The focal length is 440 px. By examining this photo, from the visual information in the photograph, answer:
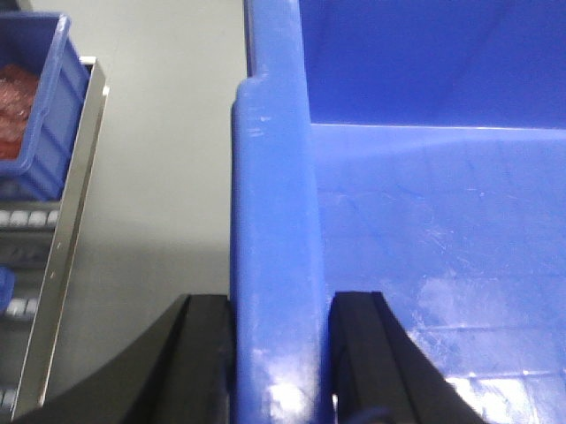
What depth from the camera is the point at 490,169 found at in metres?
0.31

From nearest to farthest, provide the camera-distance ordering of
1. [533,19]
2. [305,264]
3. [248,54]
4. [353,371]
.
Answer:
[353,371] < [305,264] < [248,54] < [533,19]

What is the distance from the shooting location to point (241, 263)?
10.4 cm

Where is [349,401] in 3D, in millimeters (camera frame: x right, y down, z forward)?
(14, 38, 80)

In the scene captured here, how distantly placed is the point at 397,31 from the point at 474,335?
0.19 metres

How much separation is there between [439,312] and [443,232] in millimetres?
51

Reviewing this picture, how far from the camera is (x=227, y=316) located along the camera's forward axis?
98 mm

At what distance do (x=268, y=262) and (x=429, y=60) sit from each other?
0.713ft

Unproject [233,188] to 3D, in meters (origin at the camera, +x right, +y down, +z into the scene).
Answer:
(-0.010, -0.001, 0.113)

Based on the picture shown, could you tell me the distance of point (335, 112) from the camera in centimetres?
32.9

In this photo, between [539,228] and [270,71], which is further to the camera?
[539,228]

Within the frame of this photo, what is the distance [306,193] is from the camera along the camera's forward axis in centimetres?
11.4

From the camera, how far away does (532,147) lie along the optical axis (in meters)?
0.33

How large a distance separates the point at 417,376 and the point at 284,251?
0.04 m

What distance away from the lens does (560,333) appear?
27.4cm

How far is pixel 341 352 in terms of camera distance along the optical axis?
0.09 m

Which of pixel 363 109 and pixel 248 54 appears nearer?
pixel 248 54

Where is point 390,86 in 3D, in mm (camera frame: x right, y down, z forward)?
(78, -72, 293)

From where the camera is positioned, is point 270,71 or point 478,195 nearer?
point 270,71

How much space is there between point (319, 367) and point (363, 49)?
22.2 cm

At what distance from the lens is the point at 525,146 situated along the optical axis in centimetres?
32.9

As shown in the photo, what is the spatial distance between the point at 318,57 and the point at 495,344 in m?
0.21

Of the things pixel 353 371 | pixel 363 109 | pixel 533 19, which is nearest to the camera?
pixel 353 371
